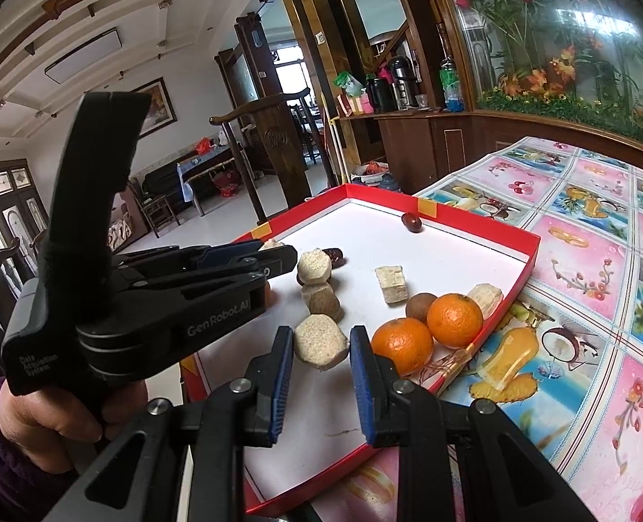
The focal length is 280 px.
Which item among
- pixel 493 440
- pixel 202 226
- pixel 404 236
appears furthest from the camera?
pixel 202 226

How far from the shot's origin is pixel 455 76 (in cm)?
107.0

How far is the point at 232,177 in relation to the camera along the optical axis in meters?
3.839

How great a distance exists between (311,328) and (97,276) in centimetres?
9.2

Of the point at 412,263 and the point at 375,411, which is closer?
the point at 375,411

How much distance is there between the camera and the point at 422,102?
1396mm

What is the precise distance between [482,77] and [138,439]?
65.57 inches

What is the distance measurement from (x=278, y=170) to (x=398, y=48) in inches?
56.62

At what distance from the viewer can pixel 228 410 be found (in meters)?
0.064

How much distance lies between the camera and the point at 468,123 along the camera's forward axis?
3.858 feet

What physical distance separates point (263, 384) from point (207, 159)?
3771 mm

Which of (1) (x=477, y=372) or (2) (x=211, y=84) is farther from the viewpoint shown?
(2) (x=211, y=84)

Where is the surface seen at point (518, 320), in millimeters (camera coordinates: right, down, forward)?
(145, 43, 161)

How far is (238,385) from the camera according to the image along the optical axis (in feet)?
0.248

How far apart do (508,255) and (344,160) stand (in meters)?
2.131

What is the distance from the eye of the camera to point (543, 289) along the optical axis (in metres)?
0.173

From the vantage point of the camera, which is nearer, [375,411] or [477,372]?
[375,411]

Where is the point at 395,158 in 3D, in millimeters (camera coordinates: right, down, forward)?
(477, -662, 1635)

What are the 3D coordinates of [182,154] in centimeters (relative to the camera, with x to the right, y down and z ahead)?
(-241.7, -187.2, 410.1)

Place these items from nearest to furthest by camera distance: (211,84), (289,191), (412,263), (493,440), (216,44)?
(493,440), (412,263), (289,191), (216,44), (211,84)

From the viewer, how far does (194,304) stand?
0.293 ft

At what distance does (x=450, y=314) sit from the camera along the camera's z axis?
0.429 feet

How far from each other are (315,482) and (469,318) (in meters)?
0.109
